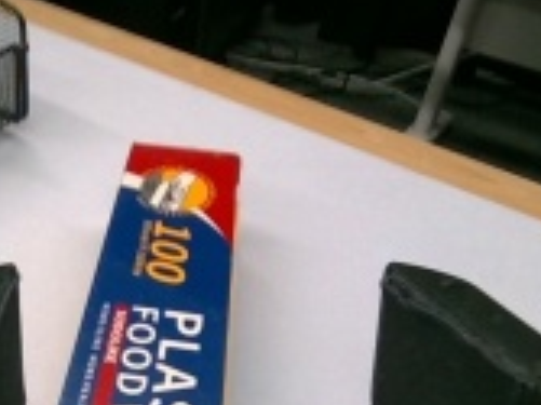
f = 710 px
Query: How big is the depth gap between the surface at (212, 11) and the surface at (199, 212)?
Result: 155.4cm
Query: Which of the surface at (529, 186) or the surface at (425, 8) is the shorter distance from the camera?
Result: The surface at (529, 186)
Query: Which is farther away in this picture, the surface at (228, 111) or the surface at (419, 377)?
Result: The surface at (228, 111)
